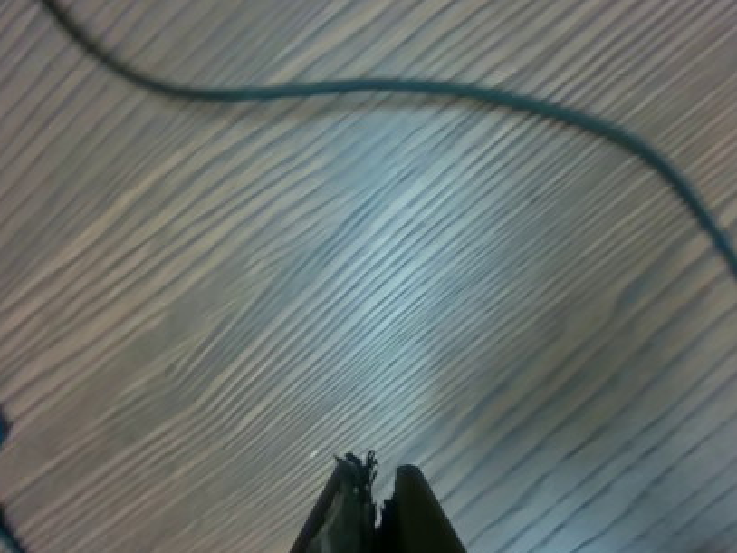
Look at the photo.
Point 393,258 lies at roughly 9.7 inches from the camera.
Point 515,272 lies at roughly 9.4 inches from the camera.
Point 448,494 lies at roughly 9.5 inches from the camera.
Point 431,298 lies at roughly 9.6 inches from the camera.
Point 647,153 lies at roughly 9.0 inches from the camera.
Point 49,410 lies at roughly 10.9 inches from the camera.
